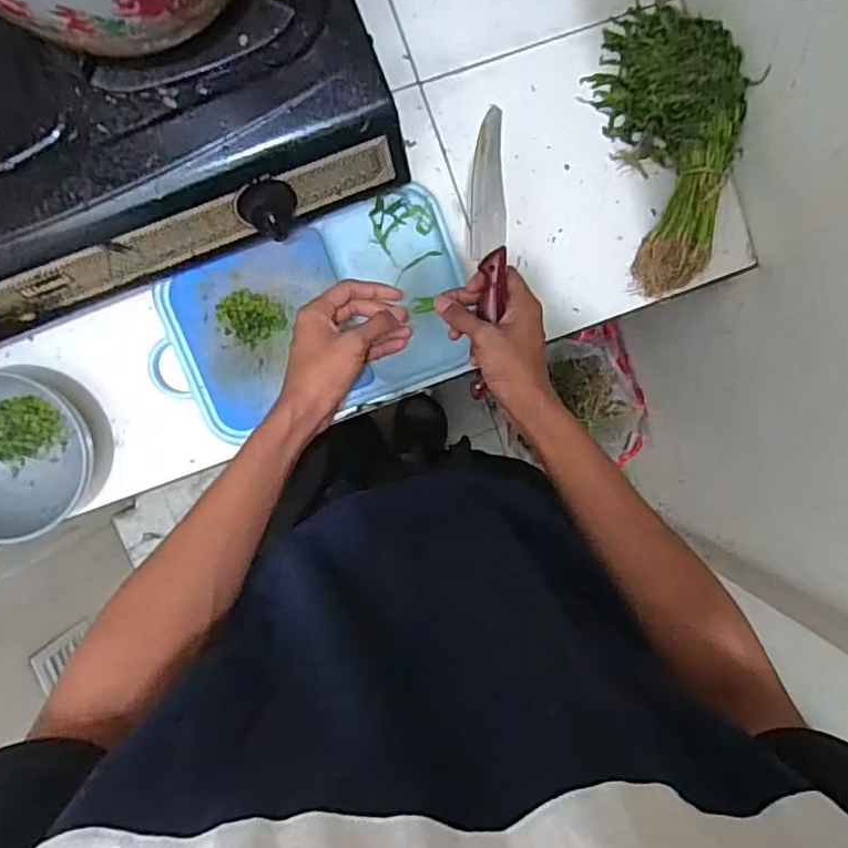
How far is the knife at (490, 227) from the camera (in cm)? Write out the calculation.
Edges: (488, 108), (497, 323)
True span across the view ≈ 19.0 cm
Span in the image = √((497 − 488)² + (323 − 108)²) = 215 px
Focal length ≈ 630 px
Distance from the camera = focal length × true span / span in the image = 630 × 19.0 / 215 = 55.7 cm
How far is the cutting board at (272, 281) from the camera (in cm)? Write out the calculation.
Edges: (155, 384), (461, 268)
True span across the view ≈ 33.9 cm
Span in the image = √((461 − 155)² + (384 − 268)²) = 327 px
Distance from the camera = focal length × true span / span in the image = 630 × 33.9 / 327 = 65.3 cm
